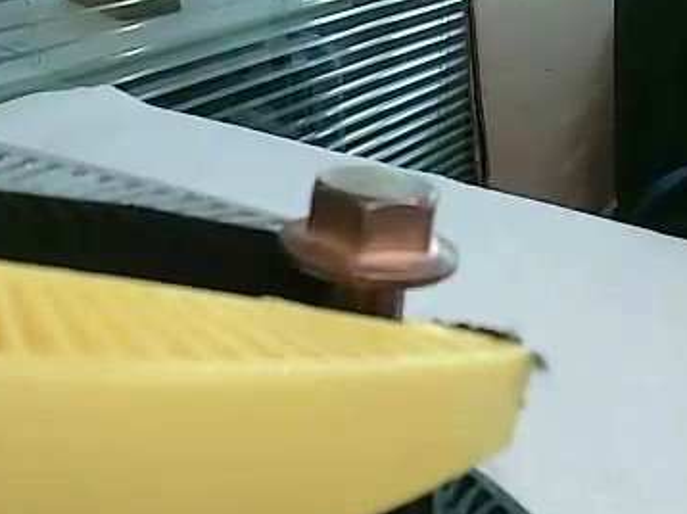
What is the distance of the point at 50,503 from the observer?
6.2cm

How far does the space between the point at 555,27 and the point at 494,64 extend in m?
0.243

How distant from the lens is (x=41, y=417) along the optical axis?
6.1 cm

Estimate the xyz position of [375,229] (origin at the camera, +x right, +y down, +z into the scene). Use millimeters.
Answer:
(4, -3, 97)

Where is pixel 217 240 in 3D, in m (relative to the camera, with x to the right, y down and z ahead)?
(-0.015, -0.002, 0.104)

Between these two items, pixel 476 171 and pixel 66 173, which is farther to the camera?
pixel 476 171

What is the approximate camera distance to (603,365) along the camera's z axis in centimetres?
39.8

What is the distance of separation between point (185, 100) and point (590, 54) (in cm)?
115.0

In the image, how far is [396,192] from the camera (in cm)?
9.9

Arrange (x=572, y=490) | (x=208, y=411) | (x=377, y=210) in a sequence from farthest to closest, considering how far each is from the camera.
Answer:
(x=572, y=490)
(x=377, y=210)
(x=208, y=411)

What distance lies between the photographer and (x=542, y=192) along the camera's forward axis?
1.955m

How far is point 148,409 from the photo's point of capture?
6.6cm

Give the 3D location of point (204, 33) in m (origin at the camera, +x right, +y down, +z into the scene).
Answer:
(-0.176, -0.282, 1.125)

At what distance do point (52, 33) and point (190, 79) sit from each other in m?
0.191

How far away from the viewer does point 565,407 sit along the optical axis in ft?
1.209

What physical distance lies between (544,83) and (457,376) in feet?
5.953

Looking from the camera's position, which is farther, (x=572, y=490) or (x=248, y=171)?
(x=248, y=171)

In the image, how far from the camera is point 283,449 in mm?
73

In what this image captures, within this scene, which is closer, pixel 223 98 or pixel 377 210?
pixel 377 210

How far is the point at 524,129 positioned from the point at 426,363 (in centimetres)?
177.9

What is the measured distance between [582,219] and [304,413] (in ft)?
1.649

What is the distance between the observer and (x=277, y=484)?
0.241ft

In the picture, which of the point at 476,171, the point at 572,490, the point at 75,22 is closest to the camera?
the point at 572,490
